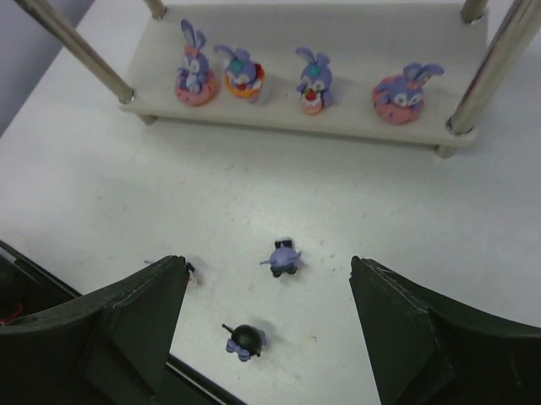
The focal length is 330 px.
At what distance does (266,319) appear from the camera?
0.42 metres

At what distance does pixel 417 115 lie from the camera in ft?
1.25

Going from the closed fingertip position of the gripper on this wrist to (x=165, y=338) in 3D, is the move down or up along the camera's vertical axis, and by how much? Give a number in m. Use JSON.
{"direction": "down", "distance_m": 0.029}

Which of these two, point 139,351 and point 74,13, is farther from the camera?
point 74,13

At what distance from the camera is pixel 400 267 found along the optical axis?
0.41 m

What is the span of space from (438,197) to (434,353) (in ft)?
1.30

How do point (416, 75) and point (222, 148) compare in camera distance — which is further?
point (222, 148)

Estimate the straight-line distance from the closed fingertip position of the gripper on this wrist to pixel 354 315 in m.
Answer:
0.30

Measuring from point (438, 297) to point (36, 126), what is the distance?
73.5cm

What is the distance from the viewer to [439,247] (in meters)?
0.40

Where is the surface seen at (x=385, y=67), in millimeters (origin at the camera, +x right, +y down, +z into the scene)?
(149, -171, 419)

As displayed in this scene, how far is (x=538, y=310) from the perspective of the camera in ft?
1.19

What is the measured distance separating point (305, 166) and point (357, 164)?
0.07 metres

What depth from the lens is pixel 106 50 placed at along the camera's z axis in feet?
2.09

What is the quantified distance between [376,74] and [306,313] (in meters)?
0.31

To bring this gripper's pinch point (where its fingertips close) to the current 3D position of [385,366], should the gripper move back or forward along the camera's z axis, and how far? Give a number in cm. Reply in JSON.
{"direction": "back", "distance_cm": 5.1}

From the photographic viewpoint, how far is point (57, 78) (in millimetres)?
644

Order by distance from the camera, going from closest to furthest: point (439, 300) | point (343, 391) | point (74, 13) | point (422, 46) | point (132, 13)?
1. point (439, 300)
2. point (343, 391)
3. point (422, 46)
4. point (132, 13)
5. point (74, 13)

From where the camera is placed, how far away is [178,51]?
0.51 meters

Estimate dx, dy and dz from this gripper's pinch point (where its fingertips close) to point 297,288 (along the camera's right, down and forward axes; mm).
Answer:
(39, 93, 278)

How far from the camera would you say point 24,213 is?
0.56 metres

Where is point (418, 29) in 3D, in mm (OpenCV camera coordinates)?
(193, -223, 425)

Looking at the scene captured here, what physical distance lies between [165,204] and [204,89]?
0.594 ft

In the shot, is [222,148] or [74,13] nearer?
[222,148]

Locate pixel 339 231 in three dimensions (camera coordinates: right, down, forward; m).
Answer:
(0.092, 0.040, 0.436)

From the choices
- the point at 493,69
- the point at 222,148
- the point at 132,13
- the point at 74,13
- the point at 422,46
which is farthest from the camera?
the point at 74,13

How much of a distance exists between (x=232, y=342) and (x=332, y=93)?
326 millimetres
